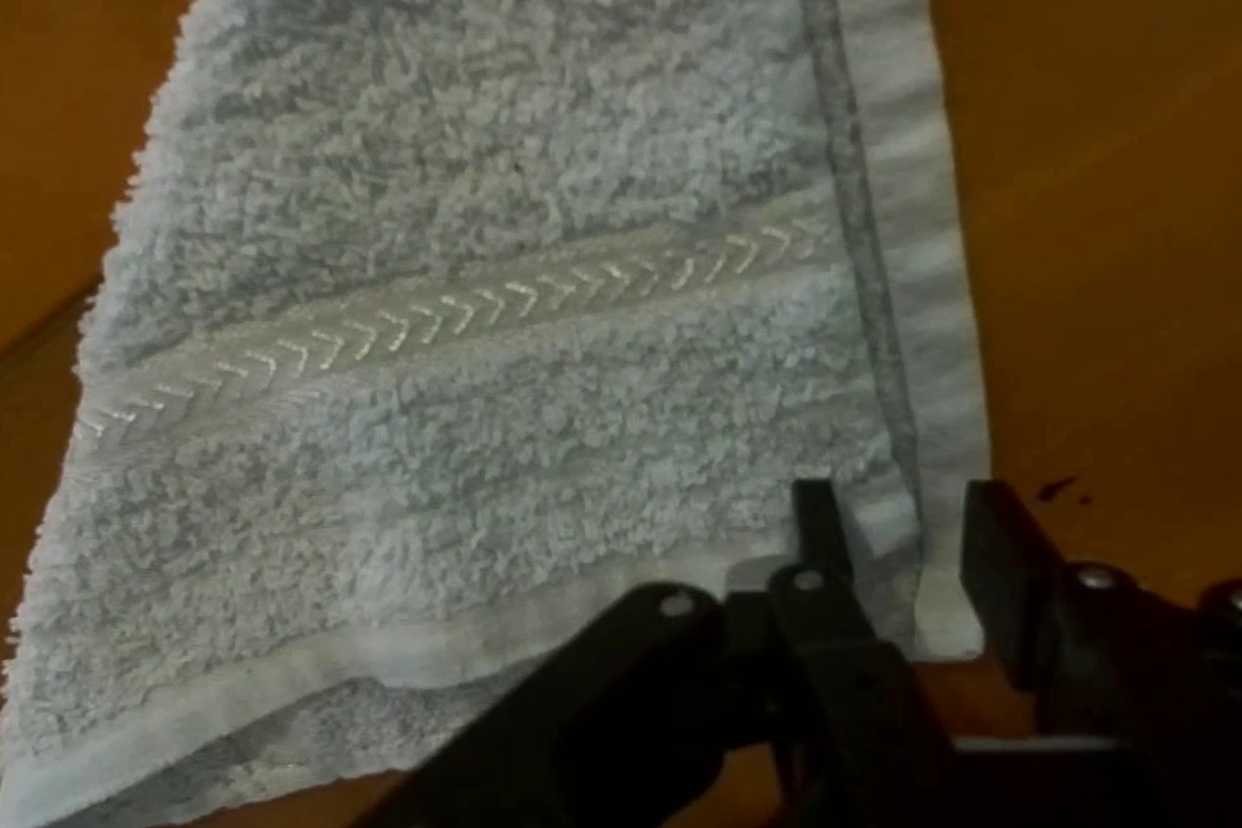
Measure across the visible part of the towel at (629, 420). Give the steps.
Actual span ≈ 16.6 cm
Opposite edges: (76, 420), (984, 420)
Apparent span = 984 - 76 = 908 px
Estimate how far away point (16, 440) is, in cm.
17.5
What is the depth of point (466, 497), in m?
0.17
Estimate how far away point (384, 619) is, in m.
0.17
